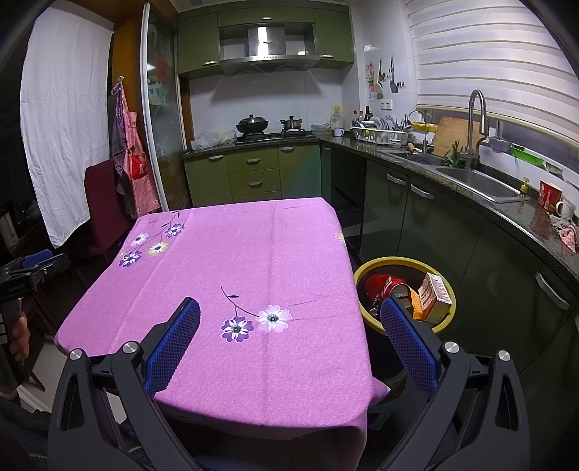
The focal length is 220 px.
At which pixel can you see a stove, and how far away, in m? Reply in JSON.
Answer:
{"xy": [268, 136], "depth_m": 1.987}

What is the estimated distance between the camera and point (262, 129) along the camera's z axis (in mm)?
2004

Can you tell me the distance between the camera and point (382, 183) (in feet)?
3.422

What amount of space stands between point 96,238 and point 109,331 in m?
1.194

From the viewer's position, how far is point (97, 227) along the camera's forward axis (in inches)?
40.39

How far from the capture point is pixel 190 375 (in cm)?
23.2

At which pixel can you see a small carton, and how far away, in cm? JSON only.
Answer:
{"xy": [435, 295], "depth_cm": 34.0}

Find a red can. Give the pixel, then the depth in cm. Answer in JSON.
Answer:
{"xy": [382, 284], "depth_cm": 42.3}

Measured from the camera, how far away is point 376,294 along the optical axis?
1.420 feet

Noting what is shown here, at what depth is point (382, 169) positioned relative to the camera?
1.010 metres

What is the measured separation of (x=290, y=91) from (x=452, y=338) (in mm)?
2579

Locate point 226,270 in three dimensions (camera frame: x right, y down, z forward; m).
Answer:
(-0.118, 0.062, 0.426)

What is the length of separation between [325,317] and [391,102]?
1944mm

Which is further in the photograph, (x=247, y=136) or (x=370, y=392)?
(x=247, y=136)

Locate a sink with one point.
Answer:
[481, 183]

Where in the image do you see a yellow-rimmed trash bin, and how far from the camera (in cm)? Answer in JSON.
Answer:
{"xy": [374, 262], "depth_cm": 48.3}

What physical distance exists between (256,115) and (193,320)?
8.263ft

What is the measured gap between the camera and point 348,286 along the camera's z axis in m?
0.366

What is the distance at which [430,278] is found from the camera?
0.399 metres

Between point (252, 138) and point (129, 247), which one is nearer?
point (129, 247)

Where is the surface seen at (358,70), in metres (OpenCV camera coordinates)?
(0.716, -1.691, 1.683)

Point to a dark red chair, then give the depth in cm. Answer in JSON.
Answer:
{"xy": [103, 203], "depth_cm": 106.7}

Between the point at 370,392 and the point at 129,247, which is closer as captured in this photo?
the point at 370,392
